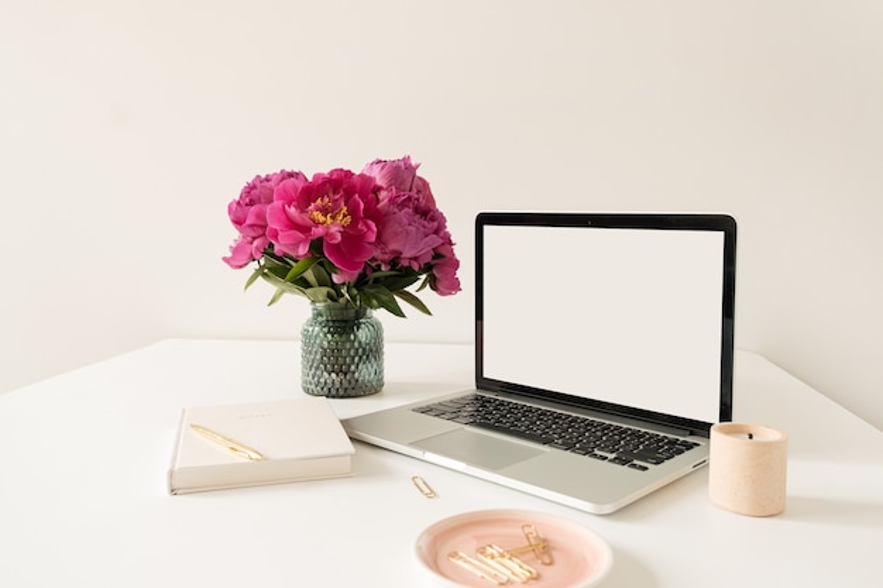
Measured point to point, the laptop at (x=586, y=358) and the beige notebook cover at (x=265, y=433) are 1.1ft apart.
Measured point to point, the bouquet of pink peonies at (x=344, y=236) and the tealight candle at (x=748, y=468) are 1.5ft apart.
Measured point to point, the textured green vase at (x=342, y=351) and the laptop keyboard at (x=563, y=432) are 1.0ft apart.
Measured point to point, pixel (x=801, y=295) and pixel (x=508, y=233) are 1.6ft apart.
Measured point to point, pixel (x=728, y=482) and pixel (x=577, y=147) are 2.4ft apart.
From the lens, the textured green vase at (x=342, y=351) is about 4.3ft away.
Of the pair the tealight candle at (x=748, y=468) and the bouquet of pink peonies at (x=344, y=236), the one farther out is the bouquet of pink peonies.
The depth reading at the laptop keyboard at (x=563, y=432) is 3.7ft.
